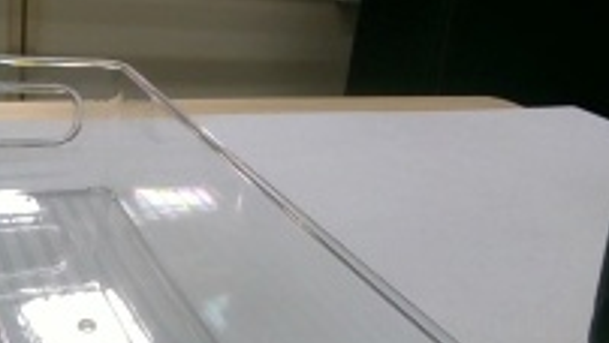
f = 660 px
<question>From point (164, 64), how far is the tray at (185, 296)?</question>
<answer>58.9 in</answer>
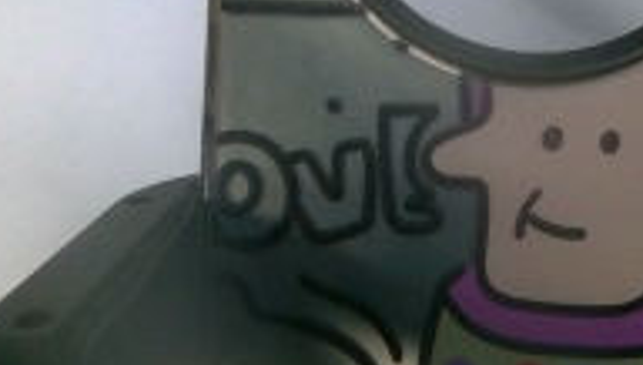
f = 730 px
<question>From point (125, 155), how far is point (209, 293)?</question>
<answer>3.1 in</answer>
